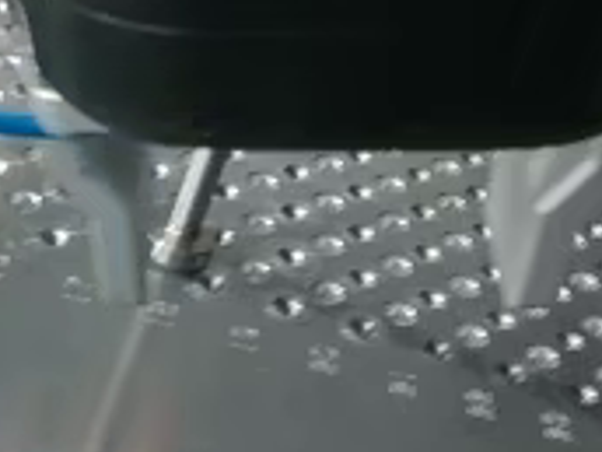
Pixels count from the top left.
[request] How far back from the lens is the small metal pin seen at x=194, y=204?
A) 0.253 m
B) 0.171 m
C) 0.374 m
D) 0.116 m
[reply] A) 0.253 m
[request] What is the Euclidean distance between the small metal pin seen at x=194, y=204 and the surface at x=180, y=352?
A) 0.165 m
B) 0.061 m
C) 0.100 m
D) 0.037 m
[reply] D) 0.037 m
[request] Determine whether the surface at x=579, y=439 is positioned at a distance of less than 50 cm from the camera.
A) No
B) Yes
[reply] B) Yes
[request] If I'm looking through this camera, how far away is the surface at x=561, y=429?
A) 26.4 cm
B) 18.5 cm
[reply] A) 26.4 cm
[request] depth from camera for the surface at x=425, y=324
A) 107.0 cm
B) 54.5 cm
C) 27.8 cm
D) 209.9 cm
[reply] C) 27.8 cm
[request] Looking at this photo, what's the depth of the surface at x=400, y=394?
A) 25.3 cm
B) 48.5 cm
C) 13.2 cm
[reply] A) 25.3 cm
